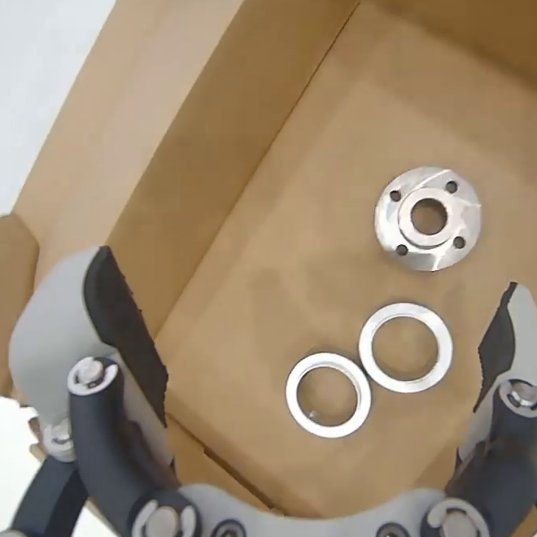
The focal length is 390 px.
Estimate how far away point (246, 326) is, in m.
0.246
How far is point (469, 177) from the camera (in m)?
0.208
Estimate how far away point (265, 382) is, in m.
0.244
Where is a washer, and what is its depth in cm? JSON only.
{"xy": [400, 309], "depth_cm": 21.1}
